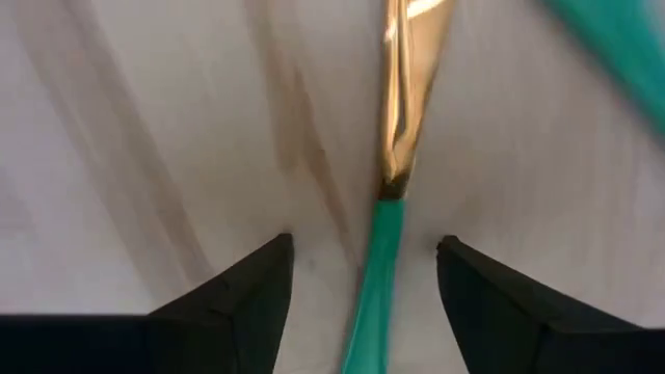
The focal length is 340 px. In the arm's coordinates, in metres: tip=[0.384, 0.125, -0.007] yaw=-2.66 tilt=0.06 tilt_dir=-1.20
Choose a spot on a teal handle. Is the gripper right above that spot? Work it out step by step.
Teal handle: at (375, 308)
Where the gripper would land: (366, 241)
Error right in the image ≈ 0.004 m
Error up in the image ≈ -0.026 m
Image right, in the arm's axes = (cos(yaw), sin(yaw)) = (cos(-2.66), sin(-2.66)) = (-0.886, -0.463)
Image up, in the arm's axes = (-sin(yaw), cos(yaw)) = (0.463, -0.886)
Move = error right × image right + error up × image up = 0.004 × (-0.886, -0.463) + (-0.026) × (0.463, -0.886) = (-0.016, 0.021) m
Goal = tip + move = (0.384, 0.125) + (-0.016, 0.021) = (0.368, 0.146) m
Distance to move = √((-0.016)² + 0.021²) = 0.026 m
Lined up (within 0.02 m)? 0.026 ≥ 0.02, so no
